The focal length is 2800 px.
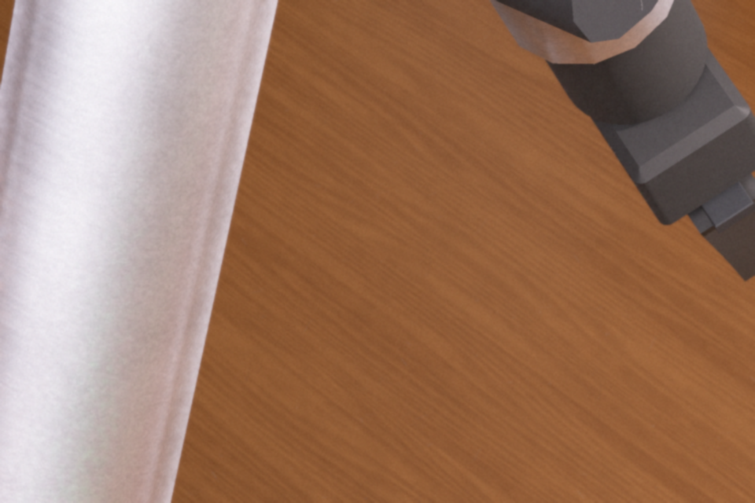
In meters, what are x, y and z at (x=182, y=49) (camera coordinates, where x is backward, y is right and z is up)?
(-0.640, -0.045, 0.046)

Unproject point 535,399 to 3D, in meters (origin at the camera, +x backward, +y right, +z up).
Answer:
(-2.356, 0.133, -0.125)

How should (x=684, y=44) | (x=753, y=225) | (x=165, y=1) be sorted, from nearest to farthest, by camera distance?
1. (x=165, y=1)
2. (x=684, y=44)
3. (x=753, y=225)

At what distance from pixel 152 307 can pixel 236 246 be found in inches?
72.00

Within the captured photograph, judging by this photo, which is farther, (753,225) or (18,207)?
(753,225)

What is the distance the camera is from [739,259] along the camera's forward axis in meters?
1.008

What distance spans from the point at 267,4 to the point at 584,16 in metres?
0.176

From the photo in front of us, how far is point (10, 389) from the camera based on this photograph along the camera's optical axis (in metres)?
0.679

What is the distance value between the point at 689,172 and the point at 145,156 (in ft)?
1.054

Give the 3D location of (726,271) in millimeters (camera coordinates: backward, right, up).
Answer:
(-2491, 310, -18)

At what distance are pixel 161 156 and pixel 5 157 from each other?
0.041m

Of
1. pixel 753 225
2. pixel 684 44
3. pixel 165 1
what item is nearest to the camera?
pixel 165 1

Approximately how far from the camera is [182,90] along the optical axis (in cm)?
64.5

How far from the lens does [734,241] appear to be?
98.5 centimetres

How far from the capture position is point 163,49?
0.639 m

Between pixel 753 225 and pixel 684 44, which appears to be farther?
pixel 753 225

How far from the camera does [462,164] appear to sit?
259.8 cm

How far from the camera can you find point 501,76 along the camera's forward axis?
270.5 centimetres

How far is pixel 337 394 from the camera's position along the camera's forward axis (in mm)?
2354

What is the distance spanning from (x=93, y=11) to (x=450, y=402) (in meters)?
1.728

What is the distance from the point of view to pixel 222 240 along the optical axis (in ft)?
2.239

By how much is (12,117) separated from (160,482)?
105 mm

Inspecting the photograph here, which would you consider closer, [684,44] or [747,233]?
[684,44]
